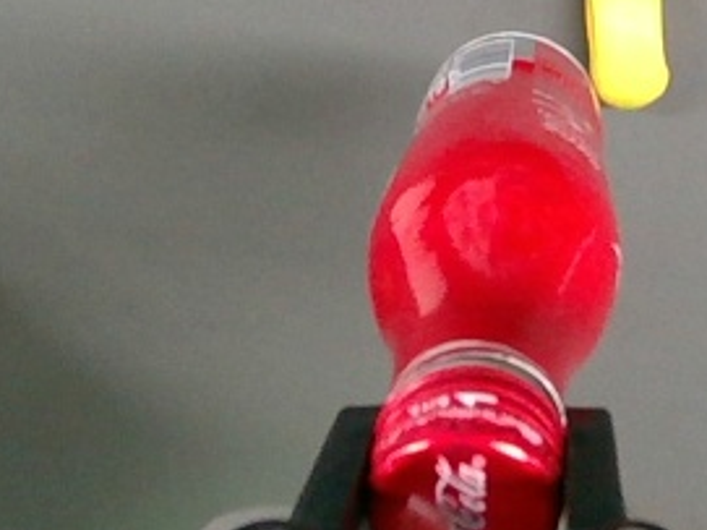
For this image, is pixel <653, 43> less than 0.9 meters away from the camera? yes
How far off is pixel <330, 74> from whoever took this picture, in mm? Around 578 millimeters.
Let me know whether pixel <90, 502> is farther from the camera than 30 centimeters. yes
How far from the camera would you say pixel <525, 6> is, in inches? Roughly 21.3 inches from the viewpoint.
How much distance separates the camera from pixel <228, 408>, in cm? Looks like 68.5 centimeters.
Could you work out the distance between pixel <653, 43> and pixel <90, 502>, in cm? It's about 48.3 centimeters.
